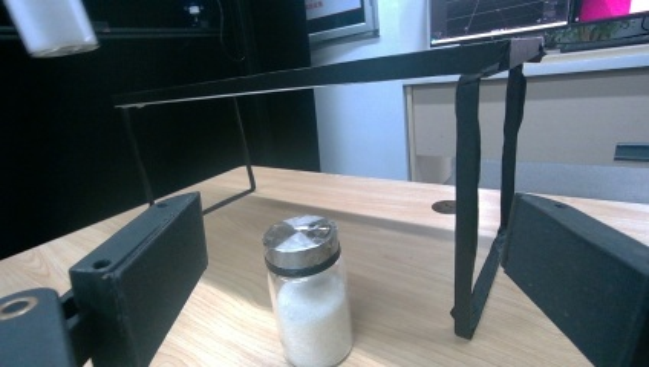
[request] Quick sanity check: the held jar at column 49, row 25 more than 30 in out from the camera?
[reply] nope
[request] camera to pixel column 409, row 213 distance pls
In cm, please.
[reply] I'd estimate 63.6 cm.
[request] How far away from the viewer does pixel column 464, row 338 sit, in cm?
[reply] I'd say 33.8 cm.
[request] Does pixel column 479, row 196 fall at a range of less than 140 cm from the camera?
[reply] yep
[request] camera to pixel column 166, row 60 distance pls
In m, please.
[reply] Approximately 1.371 m.
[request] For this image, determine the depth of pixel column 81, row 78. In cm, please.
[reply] The depth is 115.3 cm.
